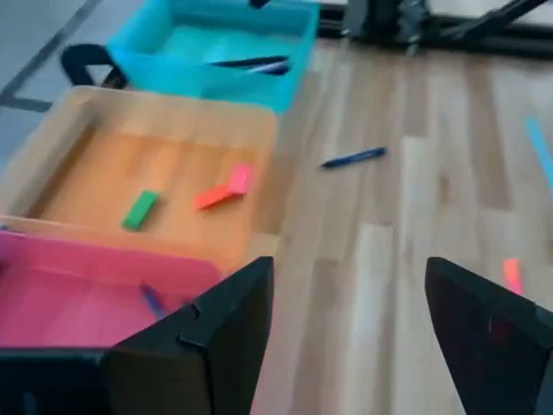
A horizontal scan of the image sees the blue crayon near (378, 151) before the green eraser near (137, 214). At which edge, left or right, does the scan finish? left
After spinning the image half a turn, is the green eraser near (137, 214) on the right-hand side? yes
If the image is covered over from the top downward, is the green eraser near (137, 214) hidden before the blue crayon near (378, 151)? no
